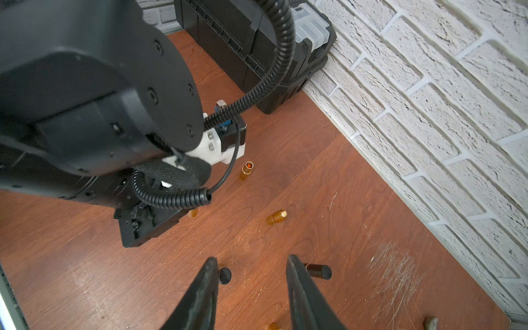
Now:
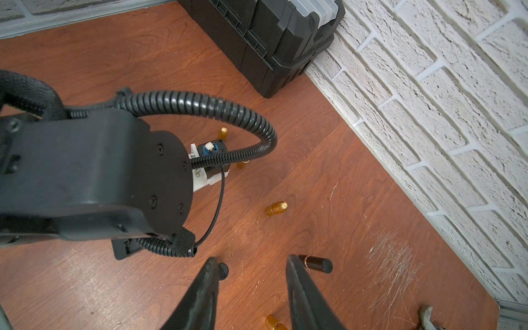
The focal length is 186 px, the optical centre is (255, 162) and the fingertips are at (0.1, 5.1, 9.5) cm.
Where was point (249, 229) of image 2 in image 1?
[251, 237]
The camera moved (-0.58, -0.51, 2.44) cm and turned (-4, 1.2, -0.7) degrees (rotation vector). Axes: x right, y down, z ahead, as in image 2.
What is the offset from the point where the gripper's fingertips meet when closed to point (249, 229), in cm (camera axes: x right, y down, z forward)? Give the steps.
Same point in image 1: (251, 237)
Lens distortion: small
Corrected for the turn = (251, 237) rotated by (4, -1.2, 0.7) degrees = (246, 222)
Shift in y = 222 − 229 = -7 px, too small to triangulate
Estimated depth ≈ 35.6 cm
Right of the camera ≈ -1.1 cm
Down from the camera ≈ 12.0 cm
From the fingertips = (right, down, depth) − fingertips = (-1.1, 12.0, 35.6) − (0.1, 5.1, 9.5) = (-1.2, 6.9, 26.1) cm
If I closed now, would that point be between the fingertips? no
